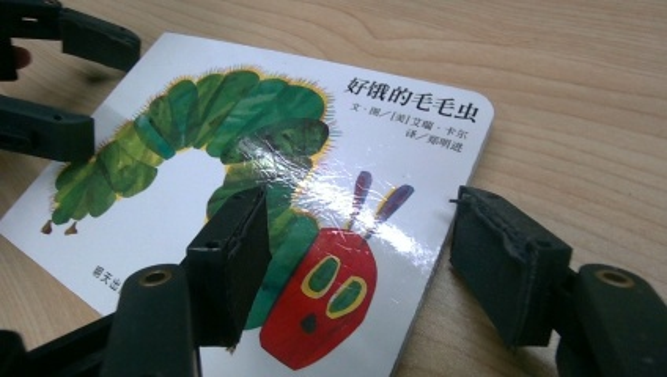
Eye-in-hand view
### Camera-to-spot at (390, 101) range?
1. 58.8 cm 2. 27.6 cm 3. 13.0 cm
3

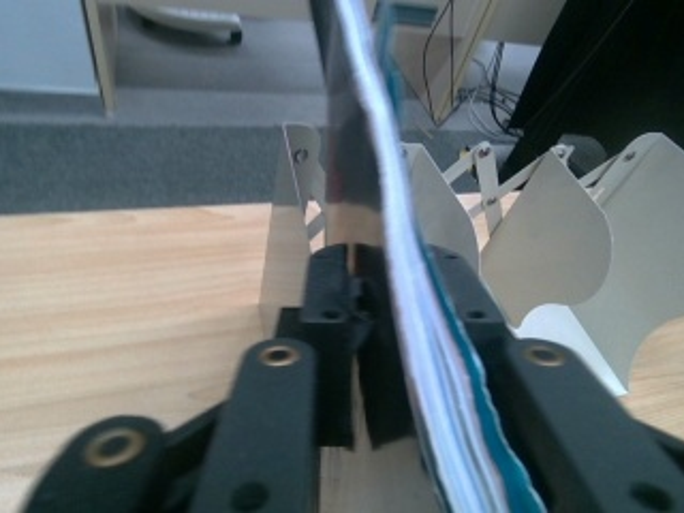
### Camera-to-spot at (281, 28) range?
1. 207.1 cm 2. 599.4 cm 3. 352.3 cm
1

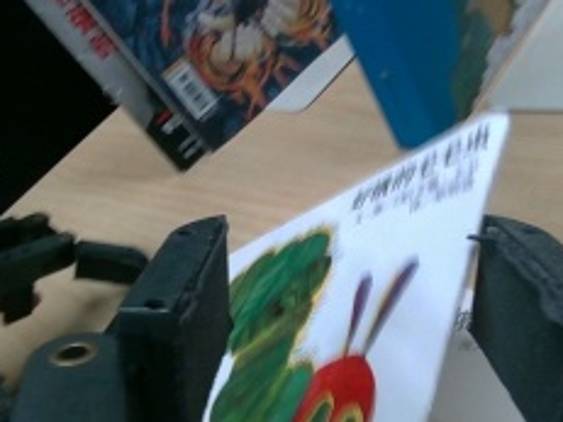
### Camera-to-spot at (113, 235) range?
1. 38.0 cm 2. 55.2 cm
1

